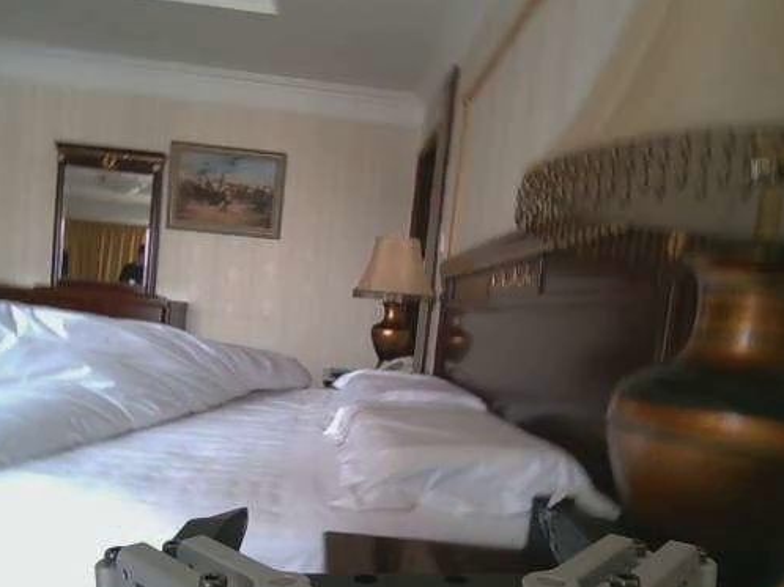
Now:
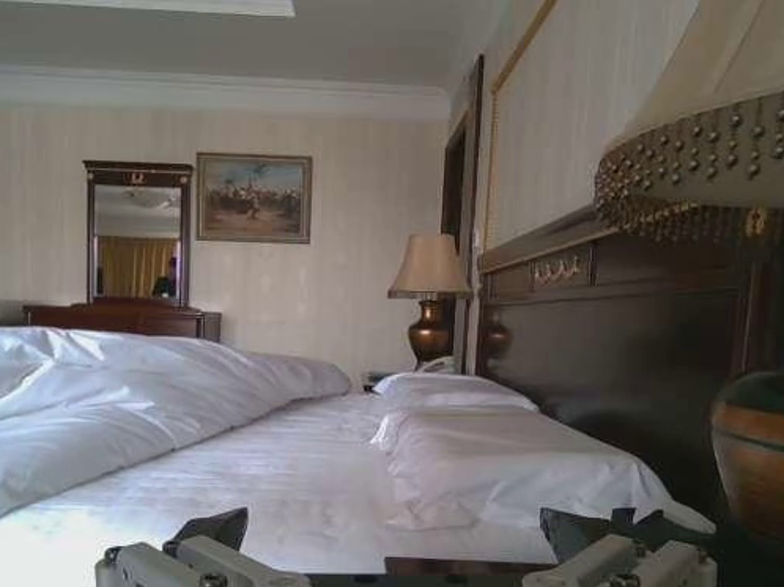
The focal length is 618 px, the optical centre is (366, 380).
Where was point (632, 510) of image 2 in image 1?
[547, 498]
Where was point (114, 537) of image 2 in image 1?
[69, 506]
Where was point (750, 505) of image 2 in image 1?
[633, 485]
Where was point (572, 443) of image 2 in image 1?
[512, 438]
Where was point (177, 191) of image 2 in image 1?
[149, 178]
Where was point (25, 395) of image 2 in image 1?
out of view
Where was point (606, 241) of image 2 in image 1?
[554, 254]
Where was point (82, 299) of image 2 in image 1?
[46, 281]
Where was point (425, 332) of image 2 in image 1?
[388, 332]
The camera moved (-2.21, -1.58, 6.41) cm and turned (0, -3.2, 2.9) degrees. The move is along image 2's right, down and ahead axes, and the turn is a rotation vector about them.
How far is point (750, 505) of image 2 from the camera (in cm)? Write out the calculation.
In image 1: (633, 485)
Lens distortion: small
Without the rotation = (633, 485) rotated by (0, 3.2, -2.9) degrees = (680, 473)
Disparity in x = 680 - 750 = -70 px
Pixels from centre = 680 - 366 = 314 px
Depth = (focal length × move right - pixels from centre × move ahead) / disparity = (618 × (-2.21) - 314 × 6.41) / (-70) = (-1365.78 - 2012.74) / (-70) = -3378.52 / (-70) = 48.3 cm
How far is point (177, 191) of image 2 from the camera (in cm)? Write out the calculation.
In image 1: (149, 178)
Lens distortion: small
Without the rotation = (149, 178) rotated by (0, 3.2, -2.9) degrees = (177, 192)
Disparity in y = 192 - 191 = 1 px, too small to triangulate
Depth by eye ≈ 421.6 cm
